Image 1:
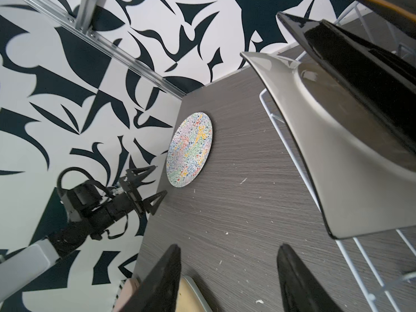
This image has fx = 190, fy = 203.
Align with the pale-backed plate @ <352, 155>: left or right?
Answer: right
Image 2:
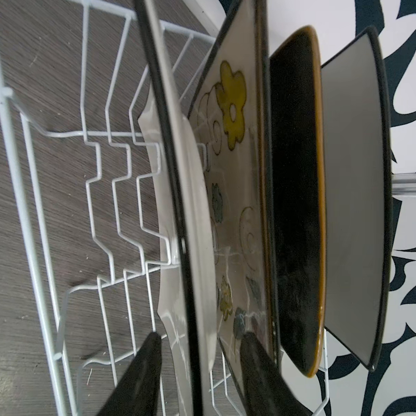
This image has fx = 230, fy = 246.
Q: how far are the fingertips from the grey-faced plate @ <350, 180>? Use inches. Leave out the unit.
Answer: 6.0
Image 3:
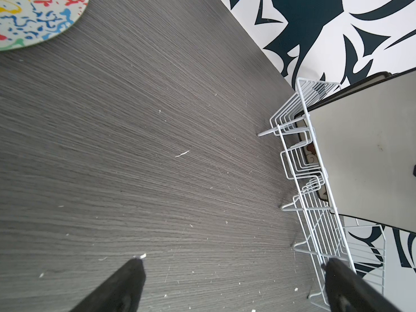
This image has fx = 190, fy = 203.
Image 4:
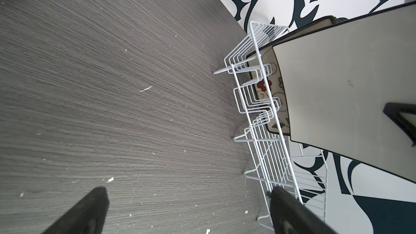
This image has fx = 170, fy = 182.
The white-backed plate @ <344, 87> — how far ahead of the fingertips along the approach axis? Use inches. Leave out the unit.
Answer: 7.7
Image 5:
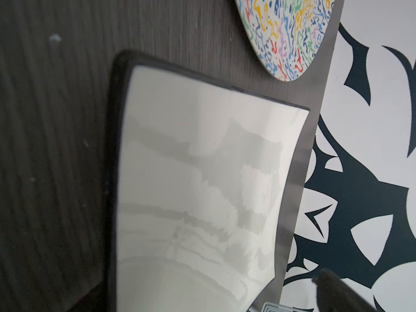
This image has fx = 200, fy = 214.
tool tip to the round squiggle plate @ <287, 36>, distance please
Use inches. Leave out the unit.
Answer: 8.4
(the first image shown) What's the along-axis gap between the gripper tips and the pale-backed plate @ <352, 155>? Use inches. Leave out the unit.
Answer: 2.0
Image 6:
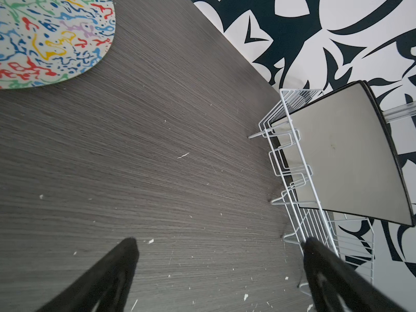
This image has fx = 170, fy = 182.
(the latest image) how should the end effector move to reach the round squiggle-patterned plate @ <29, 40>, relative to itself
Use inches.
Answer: left: 7.4, up: 3.9 and forward: 5.6
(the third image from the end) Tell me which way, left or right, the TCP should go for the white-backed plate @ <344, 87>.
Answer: right
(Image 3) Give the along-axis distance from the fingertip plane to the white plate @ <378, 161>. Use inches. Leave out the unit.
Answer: 8.1
